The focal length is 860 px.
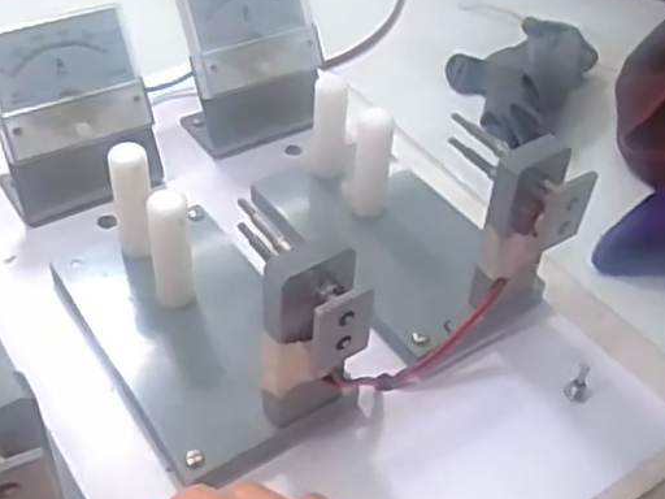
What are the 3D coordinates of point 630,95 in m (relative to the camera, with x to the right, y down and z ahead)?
(0.207, -0.107, 0.593)

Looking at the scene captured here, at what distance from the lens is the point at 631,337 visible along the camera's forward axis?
0.355 metres

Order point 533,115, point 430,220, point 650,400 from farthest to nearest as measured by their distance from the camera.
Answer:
point 533,115 → point 430,220 → point 650,400

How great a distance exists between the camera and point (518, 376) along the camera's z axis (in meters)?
0.334

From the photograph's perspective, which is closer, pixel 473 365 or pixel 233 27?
pixel 473 365

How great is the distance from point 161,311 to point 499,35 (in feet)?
1.323

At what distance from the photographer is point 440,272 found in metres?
0.358

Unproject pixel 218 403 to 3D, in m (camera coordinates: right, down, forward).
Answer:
(-0.040, 0.054, 0.307)

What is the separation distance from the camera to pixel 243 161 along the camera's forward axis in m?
0.424

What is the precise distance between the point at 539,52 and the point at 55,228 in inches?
13.04

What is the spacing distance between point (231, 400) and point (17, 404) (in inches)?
3.98

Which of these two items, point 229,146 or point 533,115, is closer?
point 229,146

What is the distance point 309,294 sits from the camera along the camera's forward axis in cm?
26.3

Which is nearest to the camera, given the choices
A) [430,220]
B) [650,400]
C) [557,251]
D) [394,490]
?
[394,490]

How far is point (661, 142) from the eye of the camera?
0.587 metres

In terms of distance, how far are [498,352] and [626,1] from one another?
469mm

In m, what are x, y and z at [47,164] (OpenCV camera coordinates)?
(-0.121, -0.036, 0.364)

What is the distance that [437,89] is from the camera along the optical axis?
0.611 meters

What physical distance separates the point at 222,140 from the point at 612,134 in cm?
28.4

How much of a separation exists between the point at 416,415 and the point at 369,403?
0.018m

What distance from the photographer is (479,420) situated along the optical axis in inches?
12.57

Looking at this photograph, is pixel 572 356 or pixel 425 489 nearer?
pixel 425 489

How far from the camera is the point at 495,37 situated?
25.22 inches
